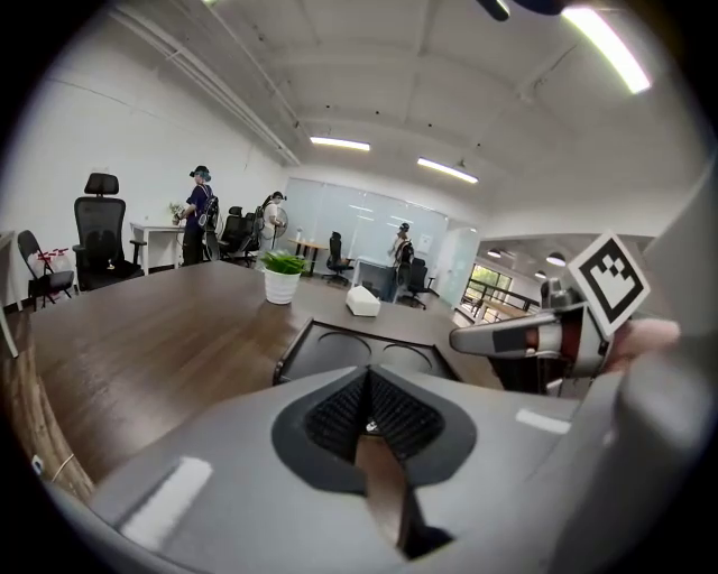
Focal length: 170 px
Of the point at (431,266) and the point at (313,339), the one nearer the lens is the point at (313,339).
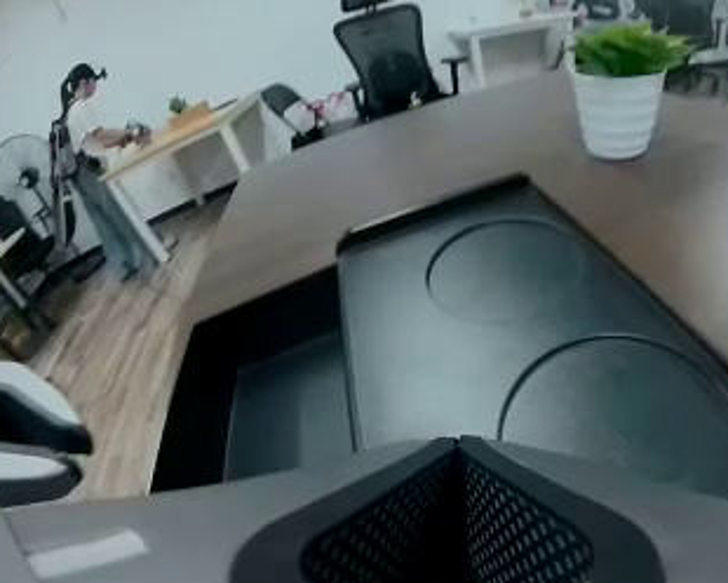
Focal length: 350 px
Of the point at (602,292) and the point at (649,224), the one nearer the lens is the point at (602,292).
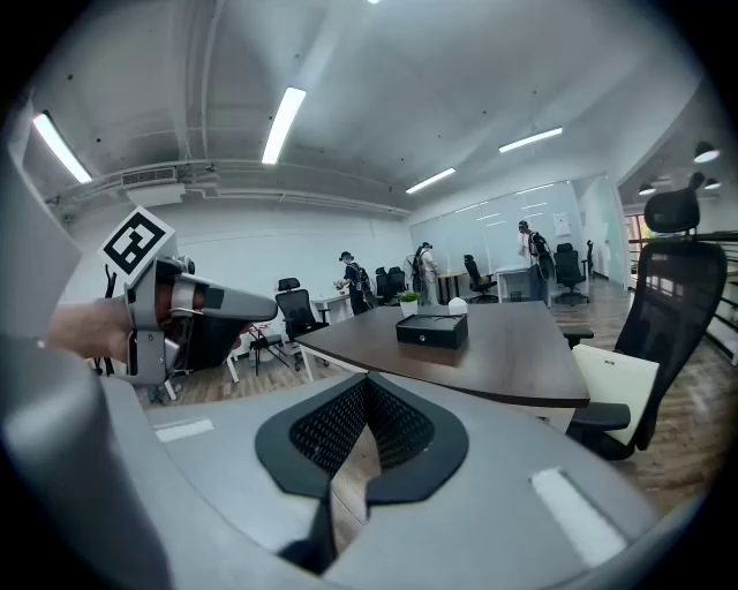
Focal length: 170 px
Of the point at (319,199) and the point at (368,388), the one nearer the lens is the point at (368,388).
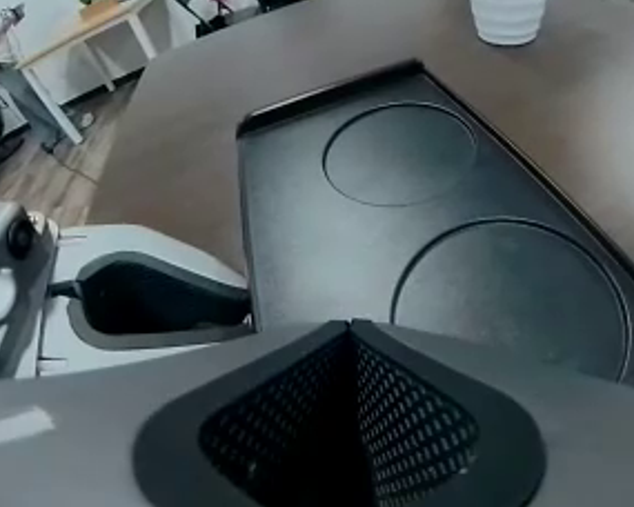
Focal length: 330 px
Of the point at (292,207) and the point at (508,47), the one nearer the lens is the point at (292,207).
